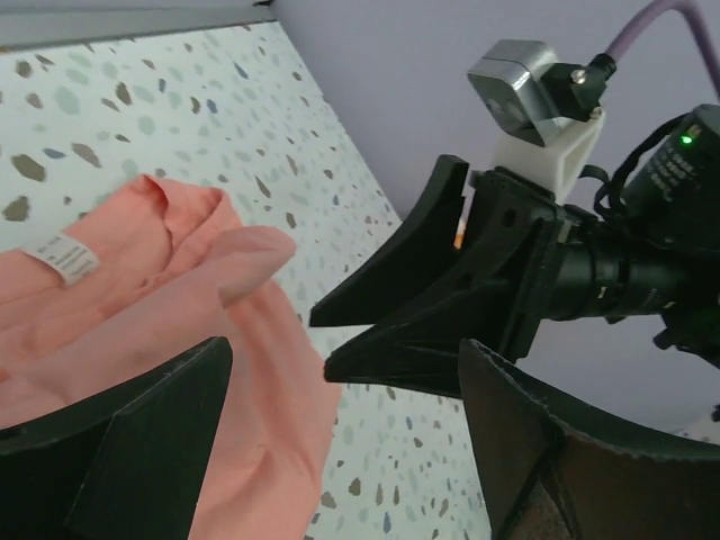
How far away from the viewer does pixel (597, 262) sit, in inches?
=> 8.6
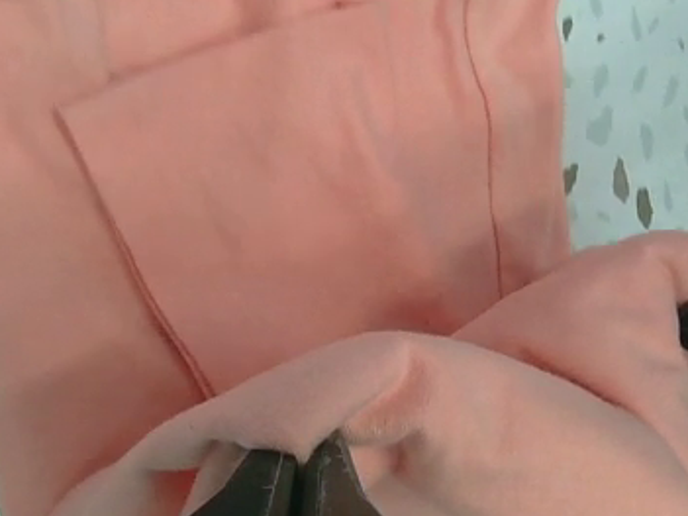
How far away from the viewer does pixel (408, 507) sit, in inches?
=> 6.7
